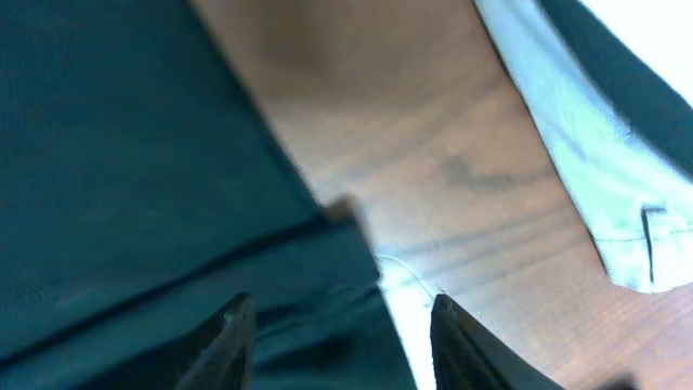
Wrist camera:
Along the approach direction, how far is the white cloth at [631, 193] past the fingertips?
10.1 centimeters.
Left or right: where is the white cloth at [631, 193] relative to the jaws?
Right.
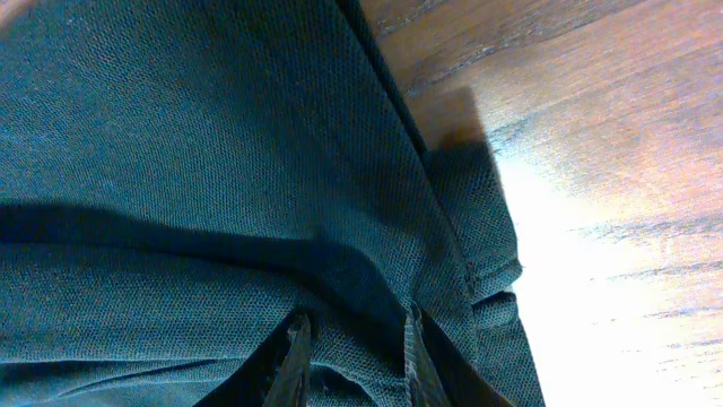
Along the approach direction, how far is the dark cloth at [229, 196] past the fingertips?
2.0 centimeters.
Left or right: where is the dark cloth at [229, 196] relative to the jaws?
Left.
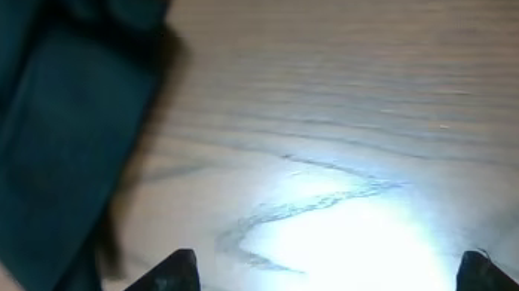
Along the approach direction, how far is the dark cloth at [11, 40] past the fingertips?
16.6 centimeters.
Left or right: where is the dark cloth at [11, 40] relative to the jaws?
Left.
